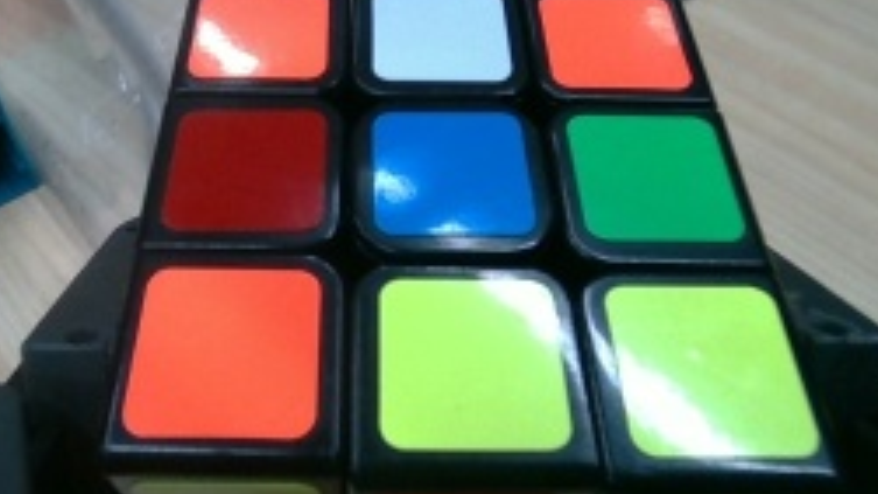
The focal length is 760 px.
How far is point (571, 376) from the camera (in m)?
0.06
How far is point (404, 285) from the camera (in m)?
0.07
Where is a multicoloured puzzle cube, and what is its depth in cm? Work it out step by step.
Location: (463, 401)
Endpoints: (131, 294), (778, 294)
Size in pixels = 778 − 131 = 647 px
Physical size ≈ 5.6 cm
Depth = focal length × physical size ÷ size in pixels = 760 × 5.6 ÷ 647 = 6.6 cm
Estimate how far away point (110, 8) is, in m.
0.11
